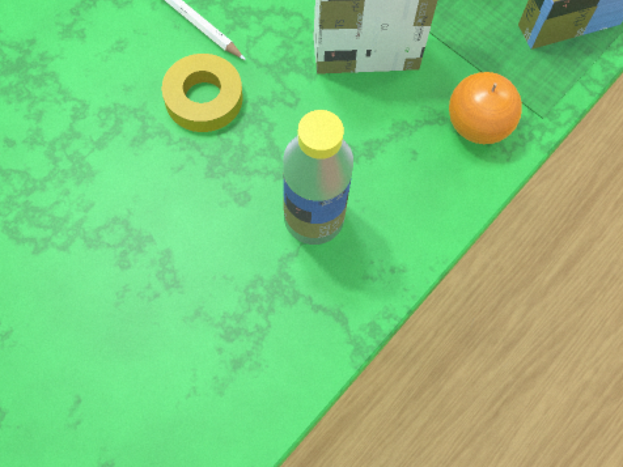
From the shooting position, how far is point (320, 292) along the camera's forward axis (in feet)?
2.155

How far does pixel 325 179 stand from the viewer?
0.568 metres

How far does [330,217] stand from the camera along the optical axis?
625mm

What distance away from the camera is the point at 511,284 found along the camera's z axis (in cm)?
162.5

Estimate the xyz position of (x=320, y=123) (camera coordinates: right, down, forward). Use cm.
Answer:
(0.6, -7.3, 54.5)

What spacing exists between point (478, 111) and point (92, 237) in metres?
0.326

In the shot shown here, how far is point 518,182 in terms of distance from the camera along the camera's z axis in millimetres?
697

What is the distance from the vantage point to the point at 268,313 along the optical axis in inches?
25.58

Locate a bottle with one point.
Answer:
[317, 178]

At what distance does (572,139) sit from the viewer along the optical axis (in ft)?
5.737

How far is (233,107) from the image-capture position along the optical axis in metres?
0.696

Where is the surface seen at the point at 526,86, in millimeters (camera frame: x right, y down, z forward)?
(193, -131, 730)
